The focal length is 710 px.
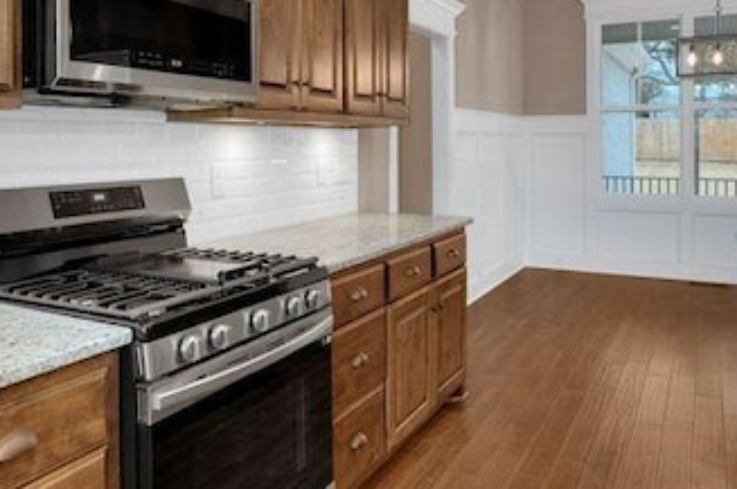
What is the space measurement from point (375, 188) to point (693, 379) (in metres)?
2.05

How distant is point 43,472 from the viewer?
4.68 ft

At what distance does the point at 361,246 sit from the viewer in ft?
8.93

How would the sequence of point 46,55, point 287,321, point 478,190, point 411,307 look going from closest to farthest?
point 46,55 → point 287,321 → point 411,307 → point 478,190

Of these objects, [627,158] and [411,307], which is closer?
[411,307]

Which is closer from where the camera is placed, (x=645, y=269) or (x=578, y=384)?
(x=578, y=384)

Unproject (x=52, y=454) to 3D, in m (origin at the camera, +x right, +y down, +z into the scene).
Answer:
(-0.63, 0.41, 1.44)

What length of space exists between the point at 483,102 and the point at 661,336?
2.24 metres

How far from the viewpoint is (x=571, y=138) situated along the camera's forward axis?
6.92 m

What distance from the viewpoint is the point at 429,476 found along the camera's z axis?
2986 mm

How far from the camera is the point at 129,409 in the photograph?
1.60 metres

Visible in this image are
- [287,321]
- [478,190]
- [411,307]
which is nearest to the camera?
[287,321]

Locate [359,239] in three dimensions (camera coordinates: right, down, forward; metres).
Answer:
(-0.04, -0.03, 2.90)

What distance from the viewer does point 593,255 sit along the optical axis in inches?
276

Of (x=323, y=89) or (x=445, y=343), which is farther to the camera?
(x=445, y=343)

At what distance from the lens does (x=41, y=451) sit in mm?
1415

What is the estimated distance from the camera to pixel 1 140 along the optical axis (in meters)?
1.96

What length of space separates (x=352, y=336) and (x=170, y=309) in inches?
39.1

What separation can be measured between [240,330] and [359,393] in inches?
34.9

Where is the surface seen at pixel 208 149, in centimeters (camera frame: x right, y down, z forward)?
(-64, -38, 278)

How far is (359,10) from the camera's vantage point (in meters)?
3.10

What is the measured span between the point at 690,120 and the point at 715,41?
6.42ft

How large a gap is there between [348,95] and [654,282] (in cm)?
455
